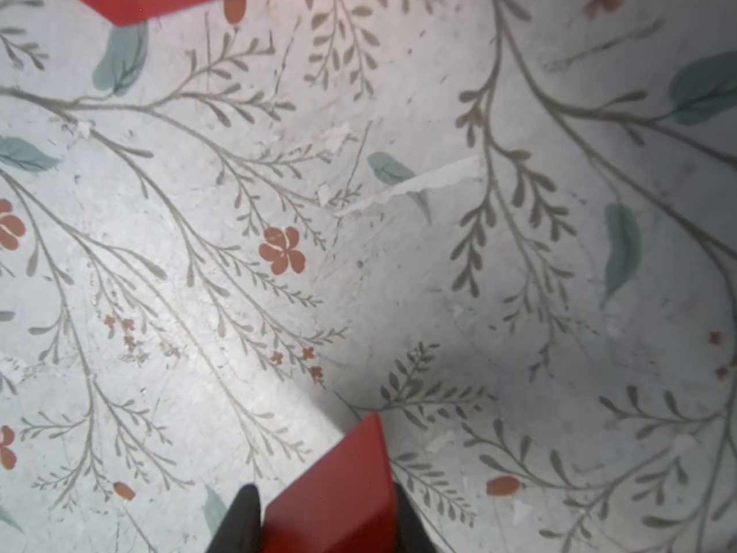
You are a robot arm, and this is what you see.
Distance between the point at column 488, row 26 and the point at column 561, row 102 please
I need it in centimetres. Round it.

They're about 3 centimetres apart.

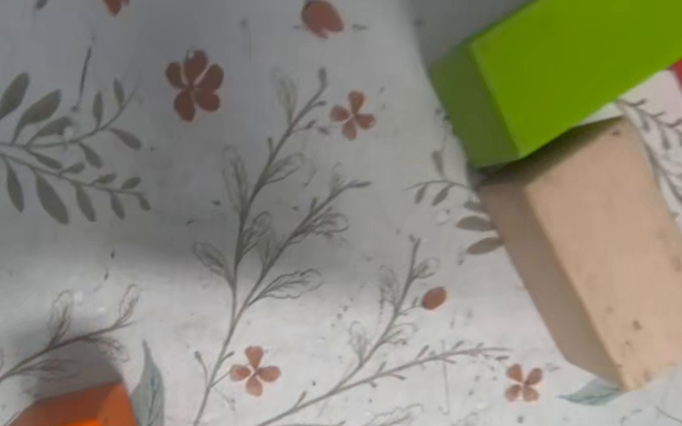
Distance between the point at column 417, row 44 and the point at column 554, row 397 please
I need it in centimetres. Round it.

They're about 11 centimetres apart.

